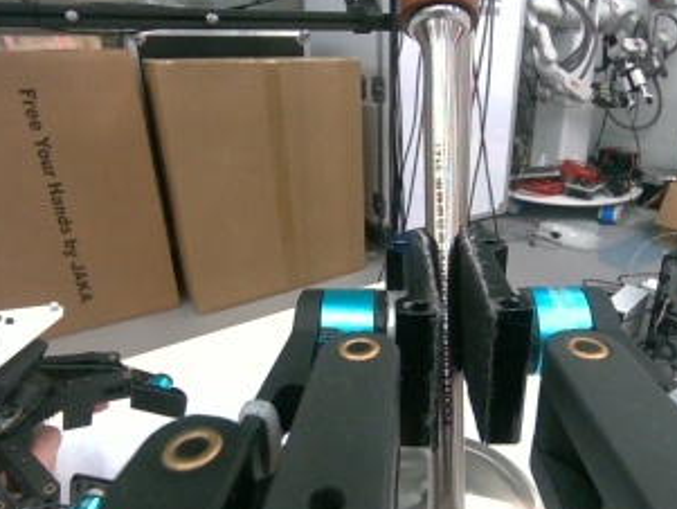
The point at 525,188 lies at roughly 109 inches from the camera.
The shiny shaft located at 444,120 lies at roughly 4 inches from the camera.
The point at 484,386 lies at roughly 3 inches from the camera.
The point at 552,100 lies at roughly 103 inches from the camera.
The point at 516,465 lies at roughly 14 inches from the camera.
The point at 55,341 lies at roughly 73 inches from the camera.
